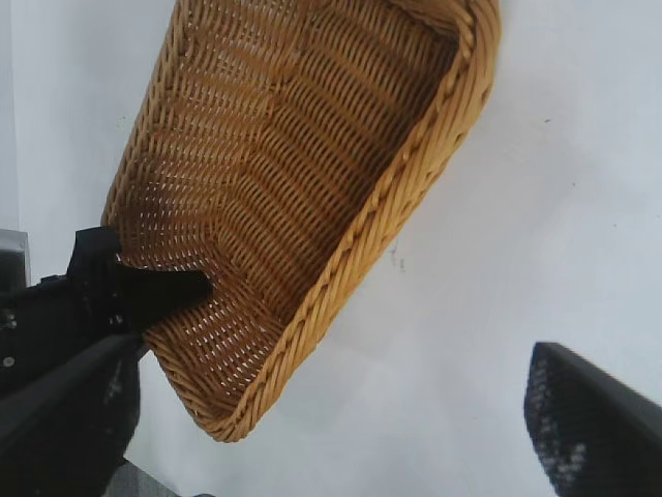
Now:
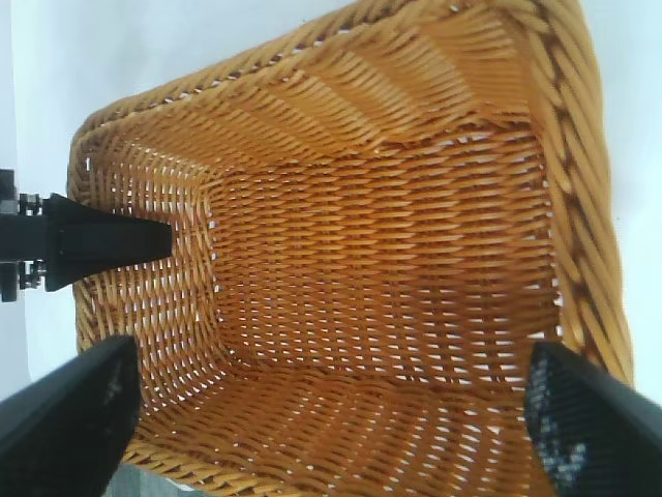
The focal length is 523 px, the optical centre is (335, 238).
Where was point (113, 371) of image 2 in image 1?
on the gripper
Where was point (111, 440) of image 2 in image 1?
on the gripper
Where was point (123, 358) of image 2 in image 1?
on the gripper
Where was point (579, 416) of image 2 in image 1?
on the gripper
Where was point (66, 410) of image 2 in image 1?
on the gripper
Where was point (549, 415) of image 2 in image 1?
on the gripper
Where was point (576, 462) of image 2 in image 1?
on the gripper
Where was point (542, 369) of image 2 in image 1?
on the gripper
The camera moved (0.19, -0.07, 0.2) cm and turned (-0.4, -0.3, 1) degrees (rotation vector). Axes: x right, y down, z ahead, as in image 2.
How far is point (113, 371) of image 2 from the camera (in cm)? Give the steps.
In image 1: it moves with the camera, so can't triangulate
Depth by eye ≈ 10.5 cm
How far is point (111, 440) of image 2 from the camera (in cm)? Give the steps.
In image 1: it moves with the camera, so can't triangulate
Depth by eye ≈ 10.6 cm
